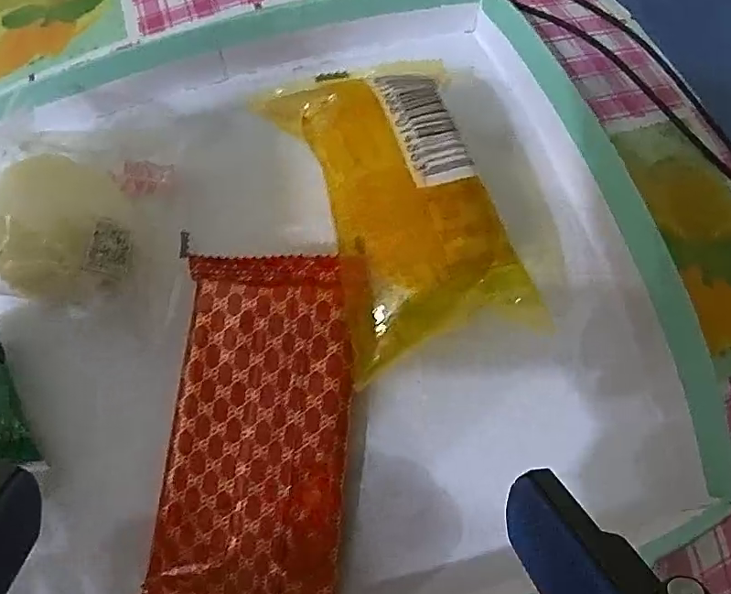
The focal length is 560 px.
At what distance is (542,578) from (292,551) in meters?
0.084

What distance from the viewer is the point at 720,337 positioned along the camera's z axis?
0.194m

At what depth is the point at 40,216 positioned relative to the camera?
0.523 feet

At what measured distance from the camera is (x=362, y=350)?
16.7 cm

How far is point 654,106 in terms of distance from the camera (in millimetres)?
236

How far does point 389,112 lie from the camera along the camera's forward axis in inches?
6.44

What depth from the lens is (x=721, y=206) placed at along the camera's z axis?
0.217 meters

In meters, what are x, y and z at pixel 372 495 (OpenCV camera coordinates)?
(0.004, 0.061, 0.168)

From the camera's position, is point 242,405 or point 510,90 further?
point 510,90

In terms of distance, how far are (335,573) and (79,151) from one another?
0.182 meters

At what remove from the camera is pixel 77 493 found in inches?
6.45

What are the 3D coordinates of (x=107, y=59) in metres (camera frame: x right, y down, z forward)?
(-0.106, -0.103, 0.207)

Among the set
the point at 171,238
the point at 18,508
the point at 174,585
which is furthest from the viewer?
the point at 171,238

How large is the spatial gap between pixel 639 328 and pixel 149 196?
0.628 feet

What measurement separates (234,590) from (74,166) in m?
0.152

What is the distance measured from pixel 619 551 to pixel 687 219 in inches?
7.14

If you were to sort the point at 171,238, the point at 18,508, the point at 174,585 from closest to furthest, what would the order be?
the point at 18,508
the point at 174,585
the point at 171,238

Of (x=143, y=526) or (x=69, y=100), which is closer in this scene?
(x=143, y=526)

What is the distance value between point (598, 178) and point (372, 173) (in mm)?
94

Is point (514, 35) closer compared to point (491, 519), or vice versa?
point (491, 519)

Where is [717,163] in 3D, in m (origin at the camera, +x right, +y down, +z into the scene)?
(0.169, -0.062, 0.223)

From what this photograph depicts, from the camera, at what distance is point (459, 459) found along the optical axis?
17.3 cm

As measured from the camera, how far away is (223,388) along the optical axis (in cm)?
16.8
